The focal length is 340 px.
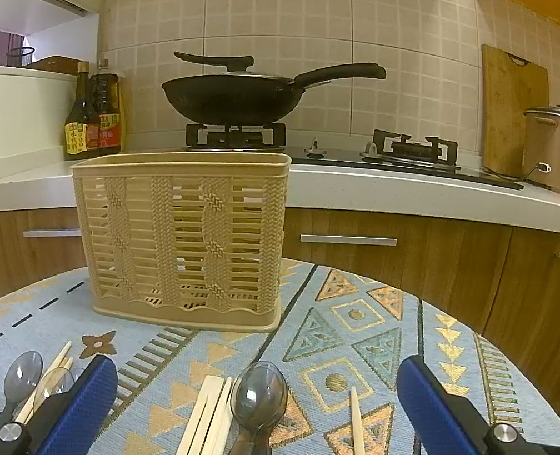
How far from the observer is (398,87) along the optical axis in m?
0.98

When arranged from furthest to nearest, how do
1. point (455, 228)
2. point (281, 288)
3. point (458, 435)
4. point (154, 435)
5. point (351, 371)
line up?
1. point (455, 228)
2. point (281, 288)
3. point (351, 371)
4. point (154, 435)
5. point (458, 435)

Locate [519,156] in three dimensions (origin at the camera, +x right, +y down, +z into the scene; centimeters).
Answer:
(84.0, -27.3, 96.9)

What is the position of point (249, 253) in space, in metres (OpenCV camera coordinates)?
(-0.024, 0.020, 0.270)

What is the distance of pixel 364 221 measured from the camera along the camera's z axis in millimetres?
483

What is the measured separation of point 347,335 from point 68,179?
0.46 m

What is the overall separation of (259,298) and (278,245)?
0.05m

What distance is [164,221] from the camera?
26.0cm

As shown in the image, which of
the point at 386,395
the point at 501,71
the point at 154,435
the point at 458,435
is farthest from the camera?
the point at 501,71

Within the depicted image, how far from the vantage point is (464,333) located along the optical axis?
0.29 metres

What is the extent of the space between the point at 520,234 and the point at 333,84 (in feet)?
2.32

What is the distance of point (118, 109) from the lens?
2.959 ft

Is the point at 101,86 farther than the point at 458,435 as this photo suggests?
Yes

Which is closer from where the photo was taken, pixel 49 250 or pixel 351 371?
pixel 351 371

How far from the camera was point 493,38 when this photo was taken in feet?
2.96

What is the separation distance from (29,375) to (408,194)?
48.7 centimetres

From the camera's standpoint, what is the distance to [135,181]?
0.820ft

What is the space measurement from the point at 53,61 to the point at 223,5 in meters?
0.54

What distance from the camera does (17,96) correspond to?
580mm

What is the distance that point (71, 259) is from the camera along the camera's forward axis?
1.657 ft

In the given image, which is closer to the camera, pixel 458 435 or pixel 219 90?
pixel 458 435

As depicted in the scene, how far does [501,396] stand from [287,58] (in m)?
1.01

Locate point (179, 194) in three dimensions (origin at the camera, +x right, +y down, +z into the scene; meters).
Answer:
(-0.076, -0.026, 0.252)
